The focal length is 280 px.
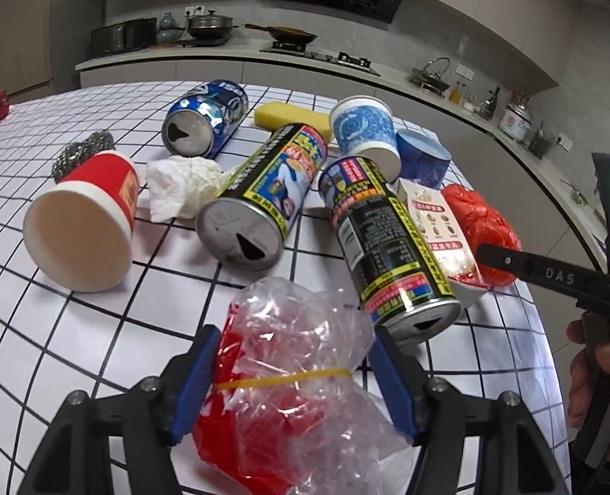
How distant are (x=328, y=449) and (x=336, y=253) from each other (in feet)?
0.461

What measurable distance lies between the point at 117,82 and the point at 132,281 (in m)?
1.980

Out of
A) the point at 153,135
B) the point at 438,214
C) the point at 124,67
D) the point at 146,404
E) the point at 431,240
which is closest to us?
the point at 146,404

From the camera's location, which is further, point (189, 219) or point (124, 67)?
point (124, 67)

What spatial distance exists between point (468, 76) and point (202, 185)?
2396mm

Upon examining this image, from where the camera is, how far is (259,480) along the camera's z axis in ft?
0.209

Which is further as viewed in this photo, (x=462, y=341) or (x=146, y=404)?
(x=462, y=341)

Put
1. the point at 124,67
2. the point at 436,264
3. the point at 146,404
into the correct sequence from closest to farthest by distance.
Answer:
the point at 146,404, the point at 436,264, the point at 124,67

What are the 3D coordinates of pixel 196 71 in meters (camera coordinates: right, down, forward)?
(-0.625, -1.068, 1.296)

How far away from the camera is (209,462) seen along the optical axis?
69mm

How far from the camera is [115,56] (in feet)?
3.846

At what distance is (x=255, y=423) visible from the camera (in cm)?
6.9

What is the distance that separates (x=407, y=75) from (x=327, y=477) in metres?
2.292

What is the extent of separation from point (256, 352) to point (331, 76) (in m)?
1.599

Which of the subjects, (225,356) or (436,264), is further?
(436,264)

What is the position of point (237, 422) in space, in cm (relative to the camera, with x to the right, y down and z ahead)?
(-2.0, 5.4, 7.0)

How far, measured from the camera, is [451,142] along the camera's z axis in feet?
4.990

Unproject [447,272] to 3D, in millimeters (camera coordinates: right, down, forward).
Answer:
(98, 16, 169)

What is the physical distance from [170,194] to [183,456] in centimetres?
14.6

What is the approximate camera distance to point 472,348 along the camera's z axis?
0.159 meters

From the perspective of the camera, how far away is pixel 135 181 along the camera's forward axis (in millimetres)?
155

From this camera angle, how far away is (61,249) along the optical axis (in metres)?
0.107

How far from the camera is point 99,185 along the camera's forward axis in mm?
110
